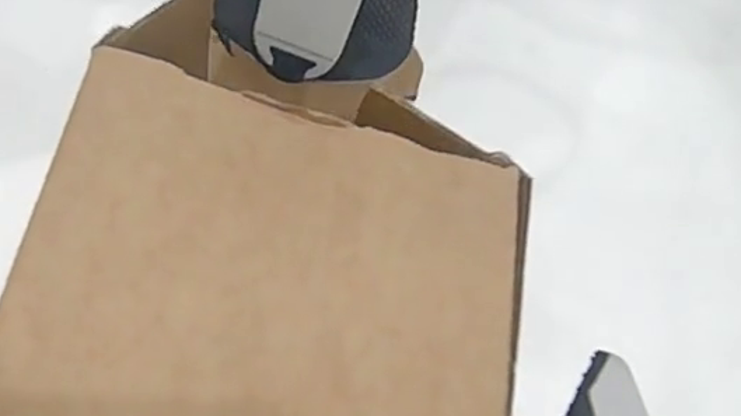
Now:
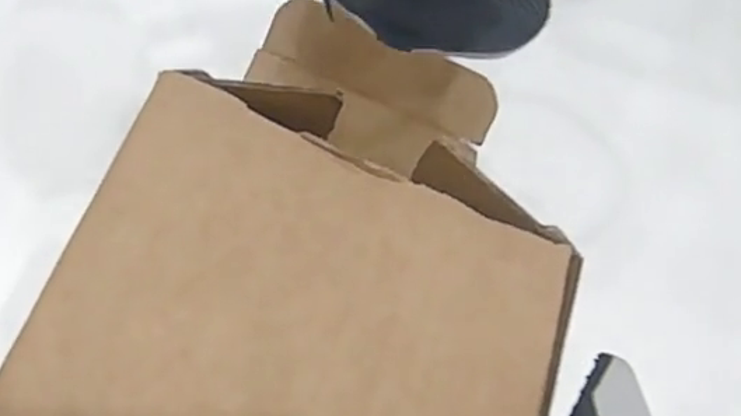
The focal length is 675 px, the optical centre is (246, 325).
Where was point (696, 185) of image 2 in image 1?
[659, 153]
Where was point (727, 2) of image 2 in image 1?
out of view
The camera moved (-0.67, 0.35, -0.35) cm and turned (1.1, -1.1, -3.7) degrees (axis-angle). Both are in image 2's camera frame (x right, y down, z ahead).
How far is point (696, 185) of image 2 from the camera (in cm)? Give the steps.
In image 1: (659, 153)
Lens distortion: too large to triangulate
Depth ≈ 24.0 cm
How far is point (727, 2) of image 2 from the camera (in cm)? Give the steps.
In image 1: out of view, so can't triangulate
Depth ≈ 28.3 cm
